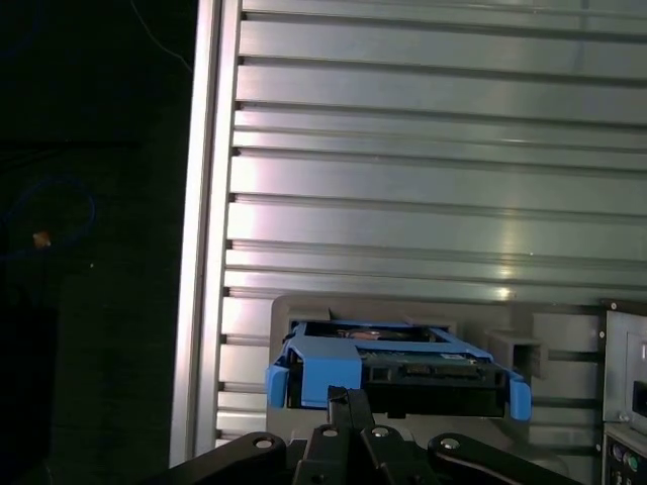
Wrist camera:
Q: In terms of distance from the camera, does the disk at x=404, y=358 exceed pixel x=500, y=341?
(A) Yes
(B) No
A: B
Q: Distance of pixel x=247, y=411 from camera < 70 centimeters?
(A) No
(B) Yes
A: B
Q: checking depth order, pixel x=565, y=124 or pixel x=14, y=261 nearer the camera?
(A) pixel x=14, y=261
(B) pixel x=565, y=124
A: B
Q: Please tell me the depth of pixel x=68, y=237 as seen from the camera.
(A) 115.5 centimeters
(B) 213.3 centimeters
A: A
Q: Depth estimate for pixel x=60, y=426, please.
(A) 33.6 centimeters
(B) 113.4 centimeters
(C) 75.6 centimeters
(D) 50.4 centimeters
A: B
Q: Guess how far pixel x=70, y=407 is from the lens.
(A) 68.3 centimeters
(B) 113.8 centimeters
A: B
